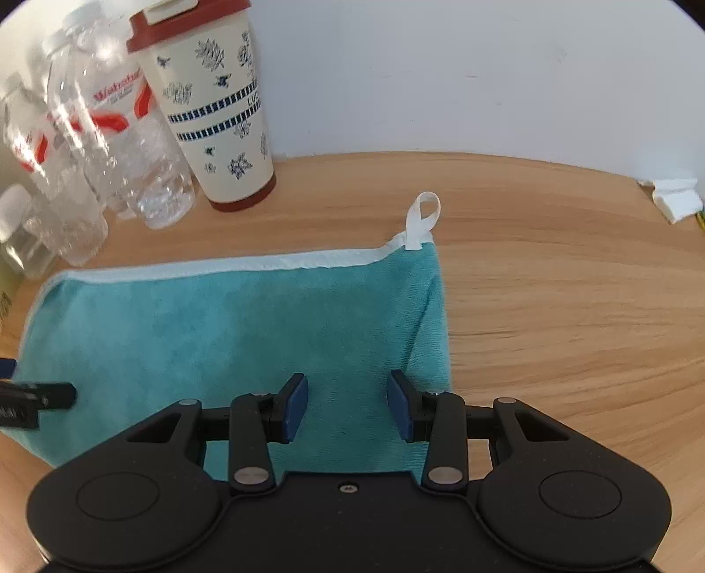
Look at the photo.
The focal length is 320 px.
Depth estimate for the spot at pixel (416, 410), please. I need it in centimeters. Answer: I'd estimate 9.1 centimeters.
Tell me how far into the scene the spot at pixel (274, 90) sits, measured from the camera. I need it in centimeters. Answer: Its depth is about 23.0 centimeters.
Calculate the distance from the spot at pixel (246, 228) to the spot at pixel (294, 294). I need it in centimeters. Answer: I'd say 8.6 centimeters.
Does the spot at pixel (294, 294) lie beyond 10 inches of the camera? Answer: no
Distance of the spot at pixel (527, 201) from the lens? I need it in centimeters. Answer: Approximately 23.4 centimeters.
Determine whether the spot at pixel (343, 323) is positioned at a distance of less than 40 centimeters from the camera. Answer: yes
